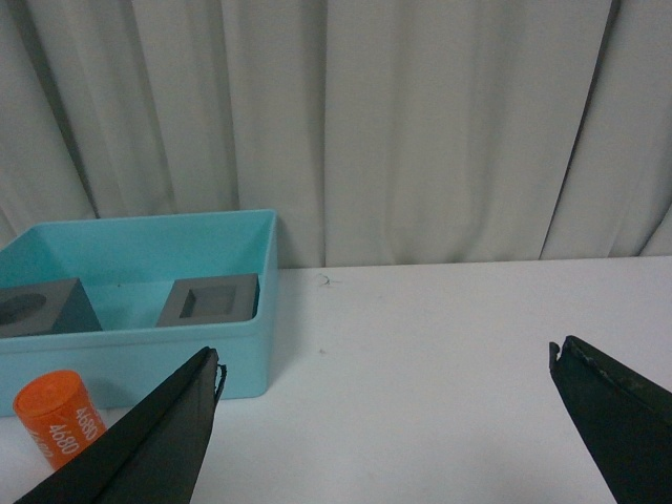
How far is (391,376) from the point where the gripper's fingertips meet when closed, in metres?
0.355

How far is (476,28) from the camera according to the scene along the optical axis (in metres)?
0.452

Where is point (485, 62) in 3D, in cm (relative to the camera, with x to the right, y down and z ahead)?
(16.9, -22.1, 47.2)

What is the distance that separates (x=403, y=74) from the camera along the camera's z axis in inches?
18.45

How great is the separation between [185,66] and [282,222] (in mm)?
220

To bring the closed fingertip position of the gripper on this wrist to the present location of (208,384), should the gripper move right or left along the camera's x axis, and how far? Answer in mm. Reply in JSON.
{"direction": "left", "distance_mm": 37}

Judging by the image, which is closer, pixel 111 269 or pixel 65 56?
pixel 65 56

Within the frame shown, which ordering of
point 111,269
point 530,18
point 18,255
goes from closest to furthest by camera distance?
point 530,18 < point 18,255 < point 111,269

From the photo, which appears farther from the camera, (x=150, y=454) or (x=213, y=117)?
(x=213, y=117)

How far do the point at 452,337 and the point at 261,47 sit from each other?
387 mm

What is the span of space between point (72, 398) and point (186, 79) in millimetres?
340

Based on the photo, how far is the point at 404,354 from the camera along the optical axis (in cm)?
46.3

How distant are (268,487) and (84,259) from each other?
41.0 centimetres

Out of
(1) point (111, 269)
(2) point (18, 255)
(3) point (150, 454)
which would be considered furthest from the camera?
(1) point (111, 269)

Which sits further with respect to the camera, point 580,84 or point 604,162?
point 604,162

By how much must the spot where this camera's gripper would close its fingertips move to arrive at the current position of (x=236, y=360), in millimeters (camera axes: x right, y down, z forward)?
(-98, 71, 278)

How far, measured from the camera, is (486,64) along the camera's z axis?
1.550 feet

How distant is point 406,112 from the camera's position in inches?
19.45

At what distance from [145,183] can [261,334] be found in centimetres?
29.4

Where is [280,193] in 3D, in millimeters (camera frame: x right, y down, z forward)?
(-73, -83, 548)

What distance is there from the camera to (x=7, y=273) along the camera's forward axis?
0.475 meters

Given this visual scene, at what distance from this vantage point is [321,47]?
0.461 metres

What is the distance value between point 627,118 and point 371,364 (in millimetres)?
414

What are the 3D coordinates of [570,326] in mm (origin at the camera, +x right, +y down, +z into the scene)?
(280, 83, 497)

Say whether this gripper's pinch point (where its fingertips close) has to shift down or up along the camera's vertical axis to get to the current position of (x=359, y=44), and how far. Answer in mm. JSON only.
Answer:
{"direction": "up", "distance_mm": 248}

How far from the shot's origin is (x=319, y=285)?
577 millimetres

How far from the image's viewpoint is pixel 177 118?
48.6 centimetres
